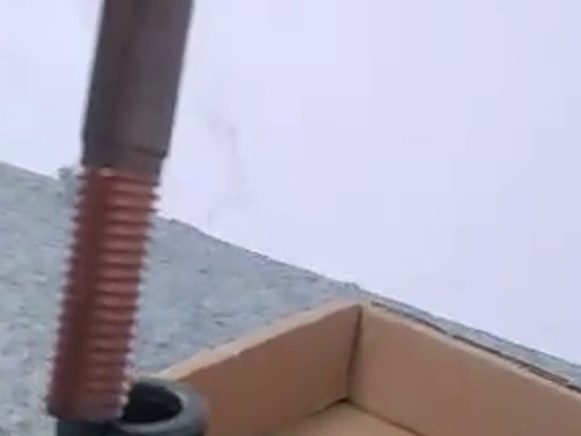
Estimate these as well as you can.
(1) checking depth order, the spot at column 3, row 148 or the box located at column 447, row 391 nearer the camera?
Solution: The box located at column 447, row 391 is nearer.
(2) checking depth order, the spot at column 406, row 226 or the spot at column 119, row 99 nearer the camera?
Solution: The spot at column 119, row 99 is nearer.
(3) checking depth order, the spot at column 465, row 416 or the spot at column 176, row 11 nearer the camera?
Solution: The spot at column 176, row 11 is nearer.
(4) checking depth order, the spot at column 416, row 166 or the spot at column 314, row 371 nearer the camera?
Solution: The spot at column 314, row 371 is nearer.
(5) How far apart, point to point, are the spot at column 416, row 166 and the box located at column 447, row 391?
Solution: 0.173 metres or so.
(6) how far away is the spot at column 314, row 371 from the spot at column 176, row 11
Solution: It comes to 0.263 metres.
